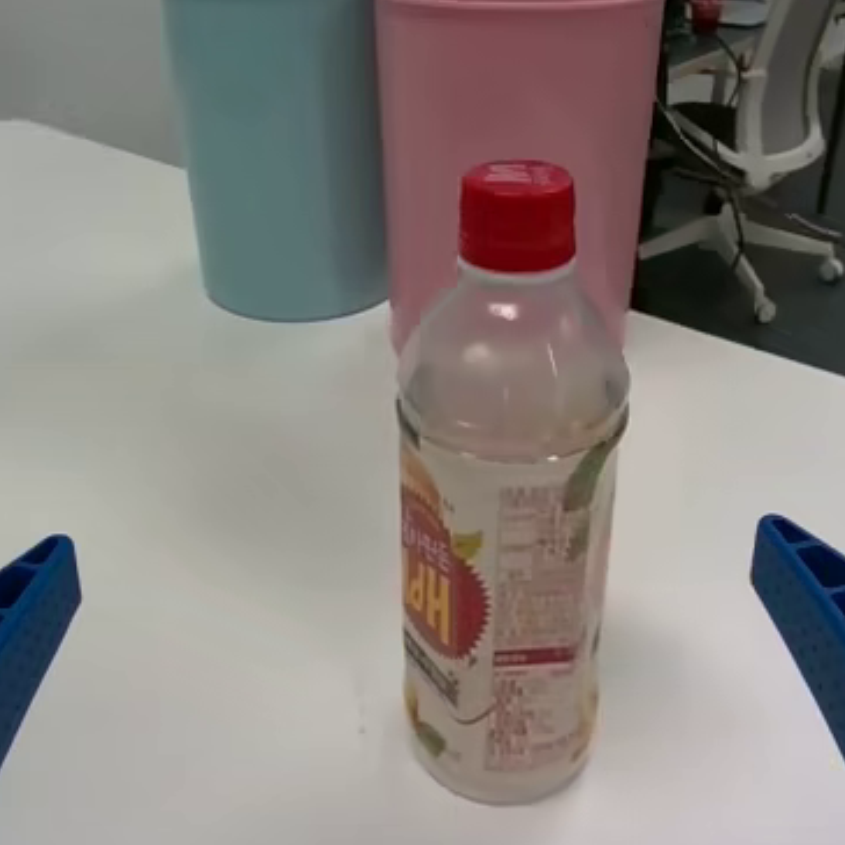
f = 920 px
the bottle how wide
(in cm)
6.3
